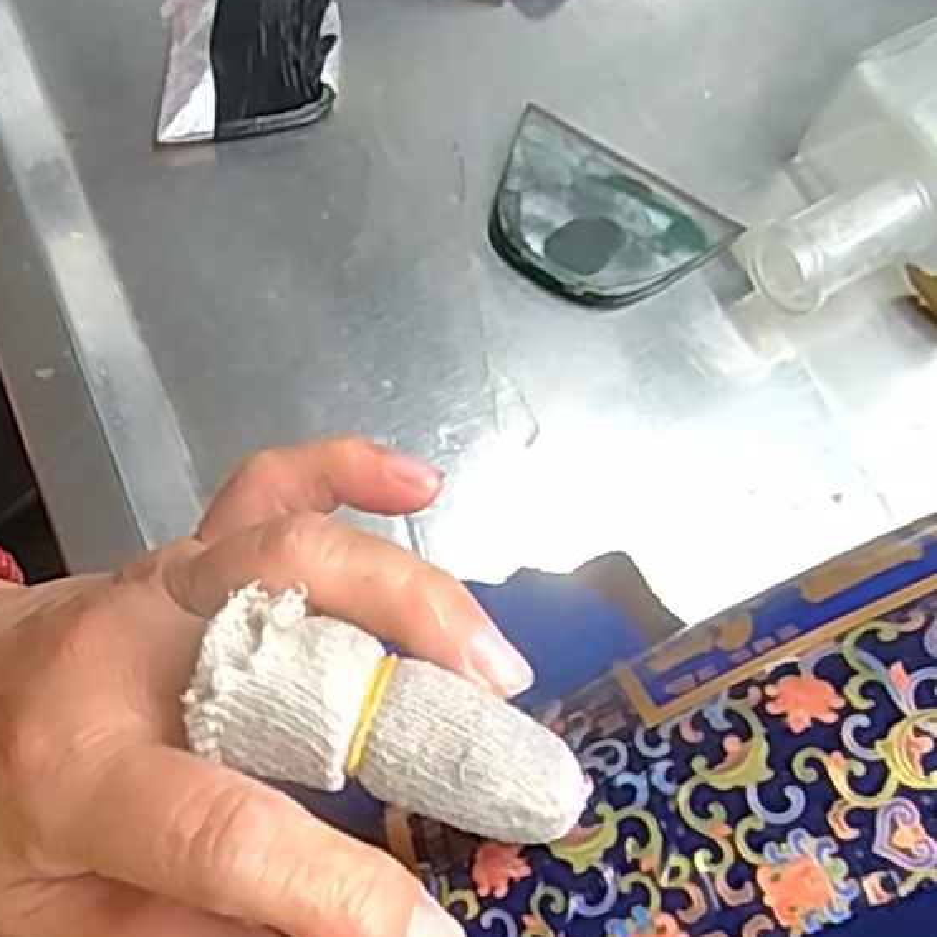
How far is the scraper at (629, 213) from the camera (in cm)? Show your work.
Edges: (518, 119), (732, 243)
Physical size ≈ 8.3 cm
Apparent size = √((732 - 518)² + (243 - 119)²) = 247 px
Focal length ≈ 1120 px
Depth = focal length · physical size / apparent size = 1120 · 8.3 / 247 = 37.6 cm
